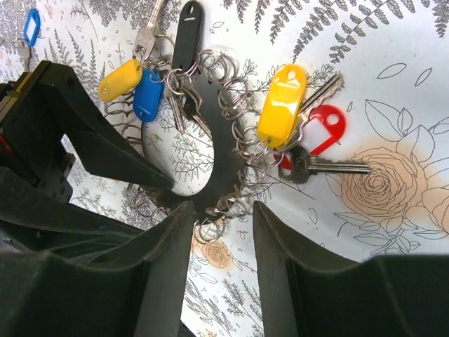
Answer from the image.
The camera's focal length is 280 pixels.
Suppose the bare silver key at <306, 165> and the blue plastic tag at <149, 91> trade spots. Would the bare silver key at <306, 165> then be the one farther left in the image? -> yes
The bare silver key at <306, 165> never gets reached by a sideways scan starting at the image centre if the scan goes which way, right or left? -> left
